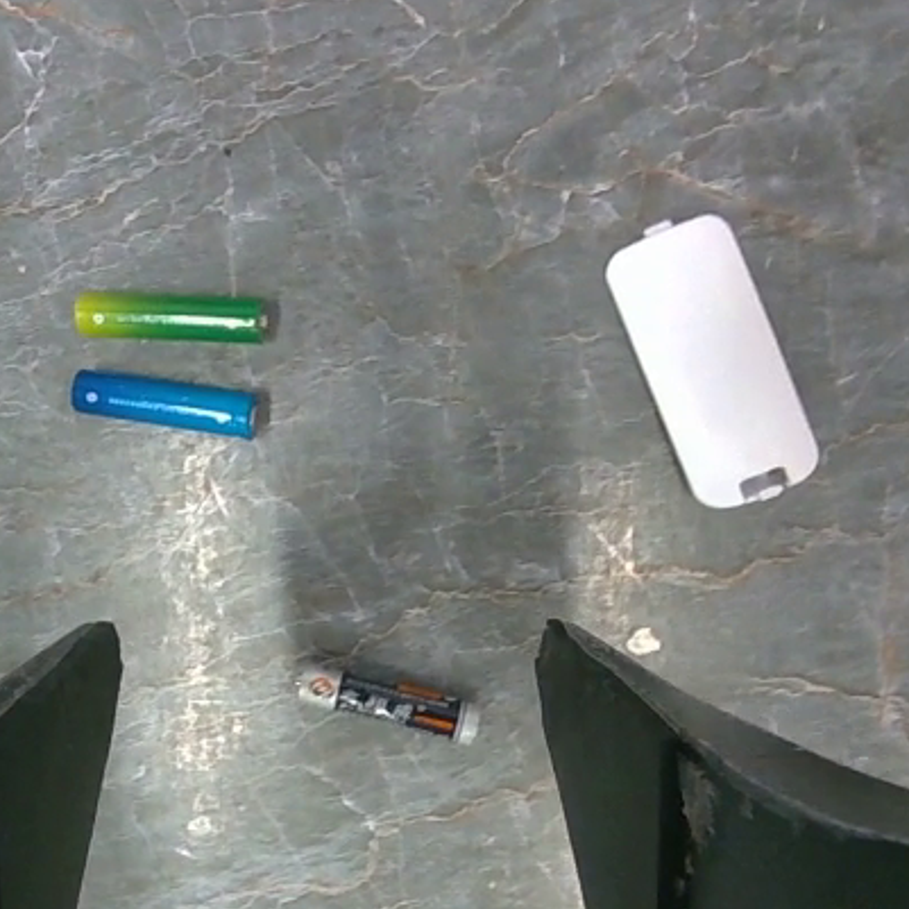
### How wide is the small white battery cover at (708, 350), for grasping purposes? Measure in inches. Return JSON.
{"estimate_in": 1.1}

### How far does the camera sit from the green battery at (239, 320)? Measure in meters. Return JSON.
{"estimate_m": 0.196}

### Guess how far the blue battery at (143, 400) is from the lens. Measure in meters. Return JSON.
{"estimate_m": 0.201}

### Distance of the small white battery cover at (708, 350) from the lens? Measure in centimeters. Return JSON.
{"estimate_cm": 18.9}

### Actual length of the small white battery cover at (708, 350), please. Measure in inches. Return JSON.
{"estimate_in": 2.5}

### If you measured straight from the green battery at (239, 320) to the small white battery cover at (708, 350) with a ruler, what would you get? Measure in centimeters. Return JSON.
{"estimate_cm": 10.2}

